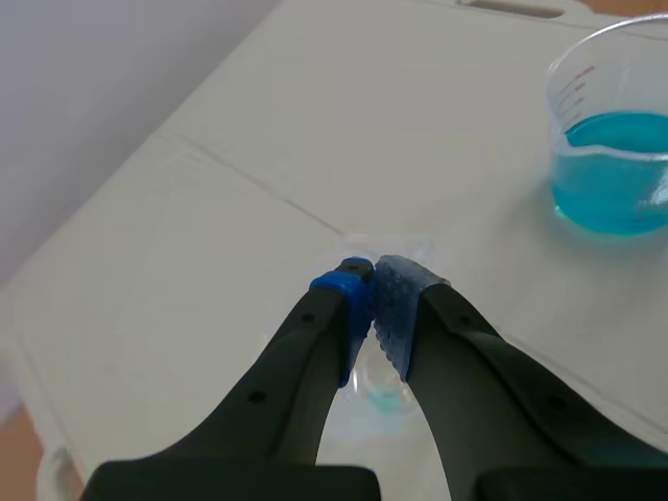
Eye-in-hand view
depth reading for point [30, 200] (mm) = 534
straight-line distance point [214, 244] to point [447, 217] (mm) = 198
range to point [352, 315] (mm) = 96
